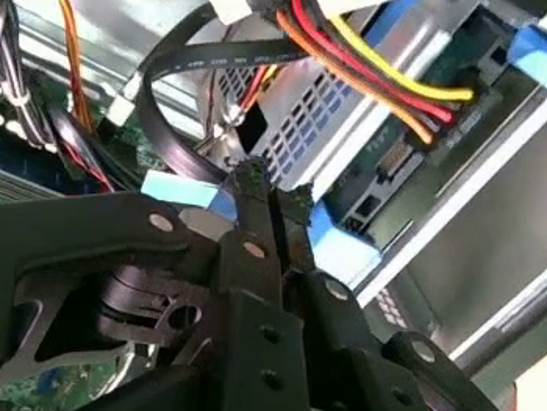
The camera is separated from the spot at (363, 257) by 199 mm.
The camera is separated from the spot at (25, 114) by 225 mm.
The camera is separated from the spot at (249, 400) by 75 mm.
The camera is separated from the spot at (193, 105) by 322 mm.
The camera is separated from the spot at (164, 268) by 108 mm.
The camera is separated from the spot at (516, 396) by 547 mm.
